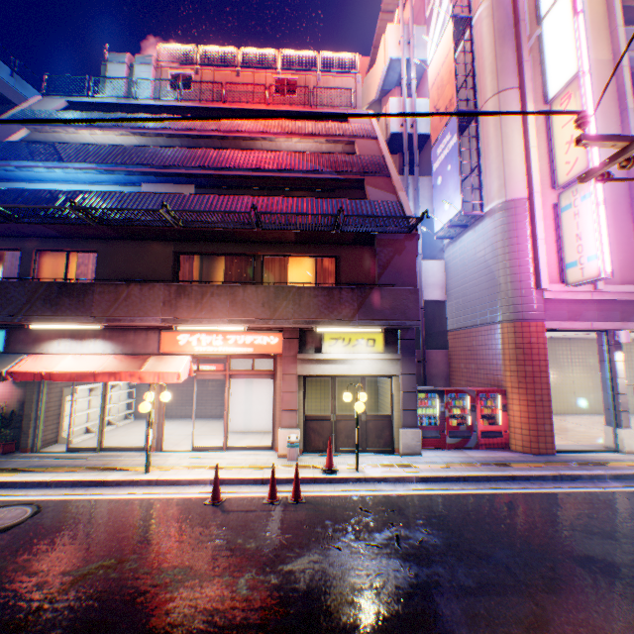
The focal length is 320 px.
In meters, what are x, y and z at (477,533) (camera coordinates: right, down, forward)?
(3.15, 4.24, 6.21)

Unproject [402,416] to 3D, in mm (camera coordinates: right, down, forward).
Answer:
(2851, 3312, 10547)

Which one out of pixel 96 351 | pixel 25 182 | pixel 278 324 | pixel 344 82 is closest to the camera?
pixel 278 324

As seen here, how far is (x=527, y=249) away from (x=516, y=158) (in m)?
3.51

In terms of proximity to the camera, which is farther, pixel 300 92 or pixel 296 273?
pixel 300 92

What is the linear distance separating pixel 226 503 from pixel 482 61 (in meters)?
18.3

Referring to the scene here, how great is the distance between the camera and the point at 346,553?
18.2ft

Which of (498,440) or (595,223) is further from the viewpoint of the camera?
(498,440)

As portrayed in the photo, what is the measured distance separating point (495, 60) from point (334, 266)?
34.7 feet

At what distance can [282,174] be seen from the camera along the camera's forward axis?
12656 millimetres

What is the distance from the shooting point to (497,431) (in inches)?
444

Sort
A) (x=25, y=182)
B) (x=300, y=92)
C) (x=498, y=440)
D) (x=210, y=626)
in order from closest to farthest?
(x=210, y=626)
(x=498, y=440)
(x=25, y=182)
(x=300, y=92)

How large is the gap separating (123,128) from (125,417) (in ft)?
45.3

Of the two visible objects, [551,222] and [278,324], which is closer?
[278,324]

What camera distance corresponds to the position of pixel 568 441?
40.6 feet

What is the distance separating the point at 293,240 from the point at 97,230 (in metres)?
6.45

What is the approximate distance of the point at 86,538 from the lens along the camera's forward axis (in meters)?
5.96

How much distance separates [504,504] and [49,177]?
19301mm

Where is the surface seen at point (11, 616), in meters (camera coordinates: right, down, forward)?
(-4.01, 3.94, 4.16)

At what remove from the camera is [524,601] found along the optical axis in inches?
176

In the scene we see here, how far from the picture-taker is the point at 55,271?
11414 mm

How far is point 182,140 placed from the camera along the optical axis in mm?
15398

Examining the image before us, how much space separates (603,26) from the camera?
12.8 meters
